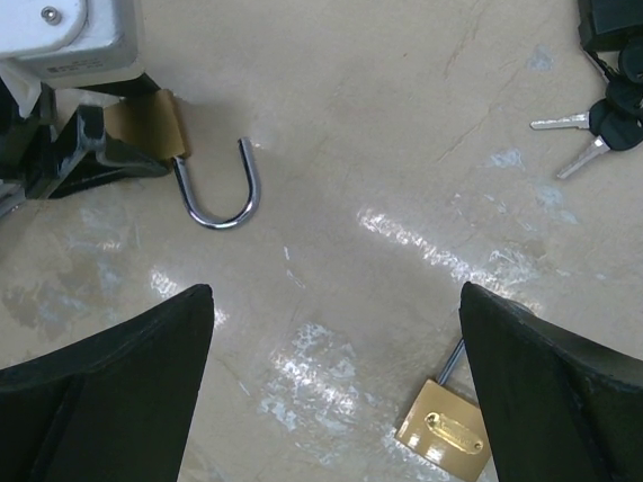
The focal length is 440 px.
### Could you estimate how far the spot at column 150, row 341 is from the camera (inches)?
Roughly 4.0 inches.

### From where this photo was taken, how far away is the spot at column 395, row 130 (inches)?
Roughly 11.9 inches.

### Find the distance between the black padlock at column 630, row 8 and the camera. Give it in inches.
9.9 inches, roughly.

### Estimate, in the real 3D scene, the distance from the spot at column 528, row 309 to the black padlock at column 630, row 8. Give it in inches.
The distance is about 7.5 inches.

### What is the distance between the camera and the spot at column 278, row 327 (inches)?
It's about 12.2 inches away.

